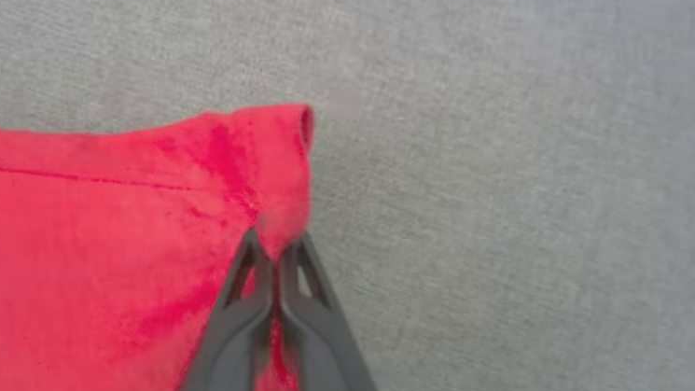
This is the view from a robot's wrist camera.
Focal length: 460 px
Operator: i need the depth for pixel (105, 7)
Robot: 19.9 centimetres
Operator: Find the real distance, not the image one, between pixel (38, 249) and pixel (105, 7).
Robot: 11.5 centimetres
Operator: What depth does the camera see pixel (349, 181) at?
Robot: 20.0 centimetres
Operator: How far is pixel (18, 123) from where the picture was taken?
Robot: 18.2 centimetres
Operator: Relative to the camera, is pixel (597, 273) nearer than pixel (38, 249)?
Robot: no
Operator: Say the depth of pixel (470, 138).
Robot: 21.4 centimetres
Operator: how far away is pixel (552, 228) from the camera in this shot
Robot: 21.2 centimetres
